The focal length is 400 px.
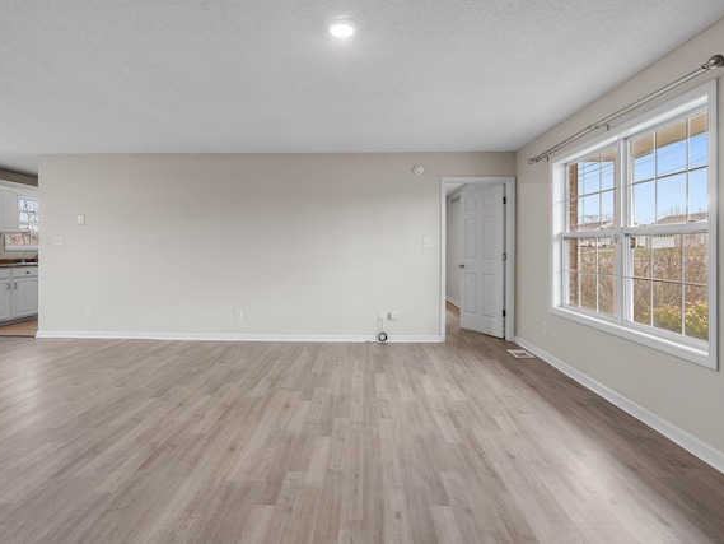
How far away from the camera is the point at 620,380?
9.93 ft

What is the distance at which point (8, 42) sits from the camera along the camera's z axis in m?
2.40

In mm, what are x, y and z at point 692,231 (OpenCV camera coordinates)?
(1978, -244, 2472)

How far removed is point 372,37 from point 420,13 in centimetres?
35

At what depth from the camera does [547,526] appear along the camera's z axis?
1.67m

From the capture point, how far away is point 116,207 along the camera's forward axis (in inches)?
203

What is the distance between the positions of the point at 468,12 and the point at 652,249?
204 cm

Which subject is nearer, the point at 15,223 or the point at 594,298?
the point at 594,298

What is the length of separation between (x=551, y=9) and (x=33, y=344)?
6038 millimetres

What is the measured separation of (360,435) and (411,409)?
0.56m

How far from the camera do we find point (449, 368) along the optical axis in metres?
3.98

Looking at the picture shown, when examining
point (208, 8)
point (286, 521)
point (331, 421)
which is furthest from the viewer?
point (331, 421)

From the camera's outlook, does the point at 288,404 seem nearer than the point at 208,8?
No

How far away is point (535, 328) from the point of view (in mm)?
4587

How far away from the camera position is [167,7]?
207 centimetres

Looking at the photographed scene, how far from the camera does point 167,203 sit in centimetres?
514

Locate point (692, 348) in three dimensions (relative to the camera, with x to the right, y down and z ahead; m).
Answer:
(1.96, 0.45, 2.45)

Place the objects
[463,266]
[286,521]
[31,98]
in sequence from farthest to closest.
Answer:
1. [463,266]
2. [31,98]
3. [286,521]

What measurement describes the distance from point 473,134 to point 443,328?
2318 millimetres

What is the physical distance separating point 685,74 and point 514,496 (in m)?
2.59

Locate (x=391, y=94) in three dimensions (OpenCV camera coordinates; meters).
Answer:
(0.23, -1.41, 3.24)

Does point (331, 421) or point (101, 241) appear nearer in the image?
point (331, 421)

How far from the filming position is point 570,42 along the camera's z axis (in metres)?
2.45
